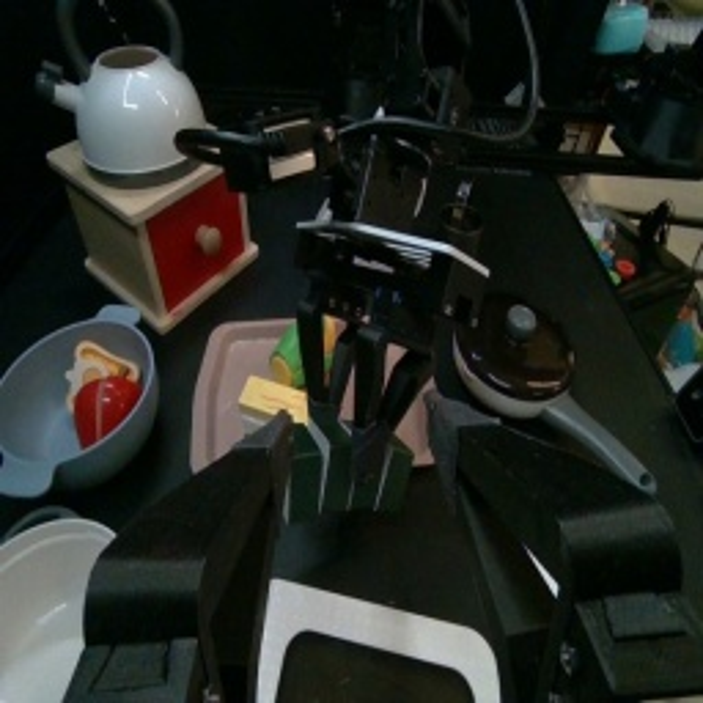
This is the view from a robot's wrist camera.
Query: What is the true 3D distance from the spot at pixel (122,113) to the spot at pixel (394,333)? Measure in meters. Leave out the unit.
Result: 0.324
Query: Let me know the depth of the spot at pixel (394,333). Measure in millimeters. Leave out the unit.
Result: 246
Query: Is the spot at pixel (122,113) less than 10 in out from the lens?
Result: Nope
